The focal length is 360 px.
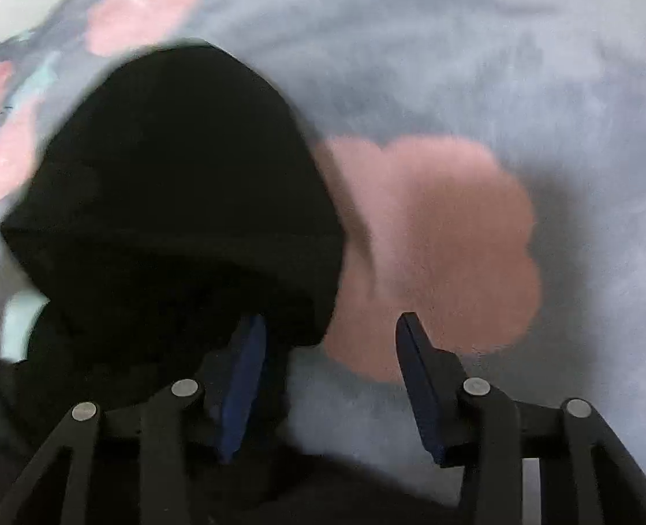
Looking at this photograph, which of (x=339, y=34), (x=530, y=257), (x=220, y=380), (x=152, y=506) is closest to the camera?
(x=152, y=506)

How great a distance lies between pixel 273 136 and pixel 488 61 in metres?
0.14

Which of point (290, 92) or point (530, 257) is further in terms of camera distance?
point (290, 92)

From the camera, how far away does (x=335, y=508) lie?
0.450ft

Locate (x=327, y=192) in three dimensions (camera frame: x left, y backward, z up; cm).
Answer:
(-0.2, -18.0, 3.6)

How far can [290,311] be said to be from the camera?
0.17 m

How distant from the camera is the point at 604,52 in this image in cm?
15.4

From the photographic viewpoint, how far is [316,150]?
0.20 metres

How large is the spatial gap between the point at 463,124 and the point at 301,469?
20.5 cm

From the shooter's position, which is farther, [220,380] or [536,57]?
[536,57]

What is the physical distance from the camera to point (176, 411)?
7.1 centimetres

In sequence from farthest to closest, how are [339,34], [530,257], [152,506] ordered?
[339,34] > [530,257] > [152,506]

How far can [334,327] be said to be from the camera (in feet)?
0.56

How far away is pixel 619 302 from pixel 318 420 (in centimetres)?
16.4

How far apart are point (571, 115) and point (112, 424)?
0.824 ft

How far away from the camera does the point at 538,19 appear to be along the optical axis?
0.17 meters

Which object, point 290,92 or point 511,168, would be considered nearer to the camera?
point 511,168

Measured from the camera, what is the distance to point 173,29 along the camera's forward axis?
277 mm

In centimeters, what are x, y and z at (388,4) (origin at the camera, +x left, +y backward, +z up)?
(-4.9, -20.9, 19.2)

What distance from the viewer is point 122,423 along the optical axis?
69 millimetres

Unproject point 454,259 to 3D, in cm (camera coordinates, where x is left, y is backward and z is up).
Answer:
(-6.4, -16.3, 0.1)

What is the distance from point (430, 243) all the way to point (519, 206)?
0.05m

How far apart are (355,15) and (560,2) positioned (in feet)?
0.55
